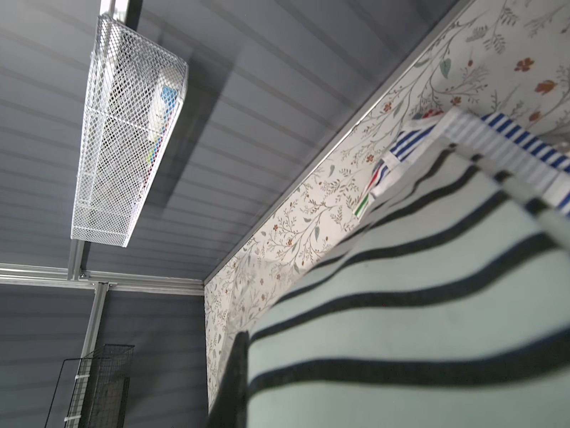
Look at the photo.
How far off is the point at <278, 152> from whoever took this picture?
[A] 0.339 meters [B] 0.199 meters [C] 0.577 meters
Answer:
C
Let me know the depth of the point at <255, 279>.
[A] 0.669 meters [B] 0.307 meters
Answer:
A
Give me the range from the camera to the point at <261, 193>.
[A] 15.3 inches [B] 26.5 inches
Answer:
B
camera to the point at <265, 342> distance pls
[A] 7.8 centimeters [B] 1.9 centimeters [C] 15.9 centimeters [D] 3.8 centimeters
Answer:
A
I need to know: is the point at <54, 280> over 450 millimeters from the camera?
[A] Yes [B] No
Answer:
A
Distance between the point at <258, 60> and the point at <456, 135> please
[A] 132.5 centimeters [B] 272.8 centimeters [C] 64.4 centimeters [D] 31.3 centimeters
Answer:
D
